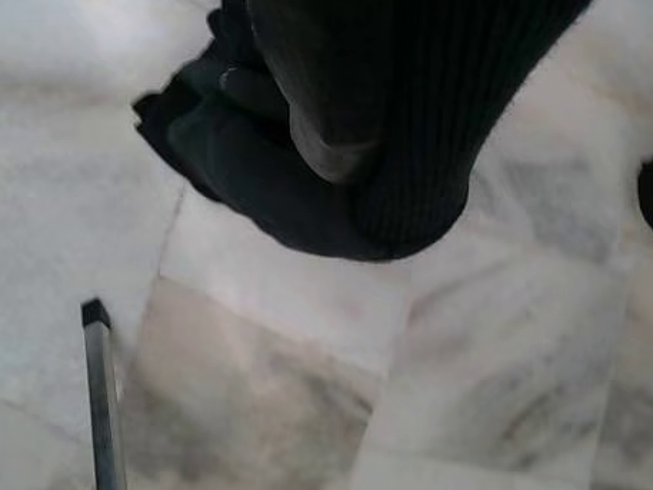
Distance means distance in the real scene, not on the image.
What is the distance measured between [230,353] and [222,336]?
2.3cm

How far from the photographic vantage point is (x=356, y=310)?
67.2 centimetres

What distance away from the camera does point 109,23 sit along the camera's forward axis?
57.4cm

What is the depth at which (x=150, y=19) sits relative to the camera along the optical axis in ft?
1.893

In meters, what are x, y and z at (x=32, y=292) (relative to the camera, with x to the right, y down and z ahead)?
(-0.318, 0.050, 0.620)

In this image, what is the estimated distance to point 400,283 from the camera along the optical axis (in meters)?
0.673

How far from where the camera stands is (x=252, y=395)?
2.217 ft

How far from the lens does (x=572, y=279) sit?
0.700 m

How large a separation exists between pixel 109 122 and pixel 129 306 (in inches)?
7.91

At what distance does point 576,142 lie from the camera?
26.11 inches

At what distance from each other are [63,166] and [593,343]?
66.8cm

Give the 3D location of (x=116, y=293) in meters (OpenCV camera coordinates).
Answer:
(-0.231, 0.053, 0.630)

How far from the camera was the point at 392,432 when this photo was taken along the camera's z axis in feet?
2.328

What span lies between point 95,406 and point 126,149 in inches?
10.26
